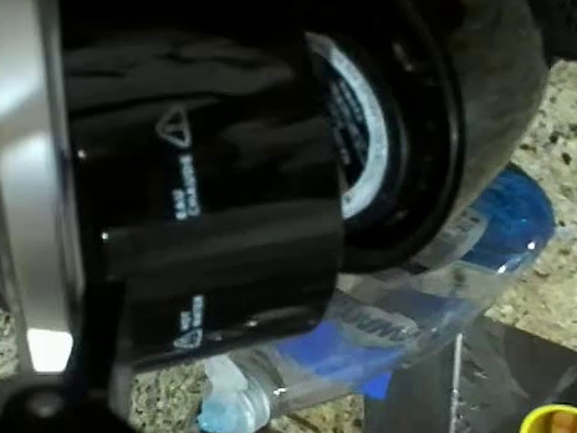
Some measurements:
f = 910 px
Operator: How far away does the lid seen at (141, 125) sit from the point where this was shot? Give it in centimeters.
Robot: 19.0 cm.
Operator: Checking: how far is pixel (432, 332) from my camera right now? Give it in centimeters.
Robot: About 45.6 cm.
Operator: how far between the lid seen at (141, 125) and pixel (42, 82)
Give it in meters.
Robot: It comes to 0.022 m.
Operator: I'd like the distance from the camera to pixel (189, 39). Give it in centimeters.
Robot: Its depth is about 19.9 cm.
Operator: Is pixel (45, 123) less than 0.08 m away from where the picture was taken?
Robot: No
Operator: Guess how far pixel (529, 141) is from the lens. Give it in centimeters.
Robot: About 51.8 cm.
